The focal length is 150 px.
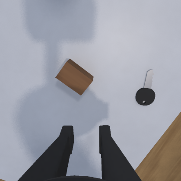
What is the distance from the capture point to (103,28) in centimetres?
15.8

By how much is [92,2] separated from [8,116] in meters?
0.18

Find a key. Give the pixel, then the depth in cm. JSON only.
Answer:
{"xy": [146, 91], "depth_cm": 17.7}

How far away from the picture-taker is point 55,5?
0.15 m

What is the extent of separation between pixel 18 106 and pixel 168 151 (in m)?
0.22

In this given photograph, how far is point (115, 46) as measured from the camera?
164mm

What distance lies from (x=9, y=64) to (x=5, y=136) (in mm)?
106

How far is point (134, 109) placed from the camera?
0.19m

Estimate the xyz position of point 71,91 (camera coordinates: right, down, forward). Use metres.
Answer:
(-0.023, 0.000, 0.187)

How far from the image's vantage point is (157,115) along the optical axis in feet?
0.63

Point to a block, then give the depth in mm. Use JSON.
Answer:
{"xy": [74, 77], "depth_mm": 161}

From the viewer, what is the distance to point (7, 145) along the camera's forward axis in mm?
225

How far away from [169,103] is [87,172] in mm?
162

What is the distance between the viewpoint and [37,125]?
20.9 centimetres

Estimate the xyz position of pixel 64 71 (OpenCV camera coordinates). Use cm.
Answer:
(-2.8, -2.0, 16.0)

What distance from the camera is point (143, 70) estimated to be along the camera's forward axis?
0.562 ft
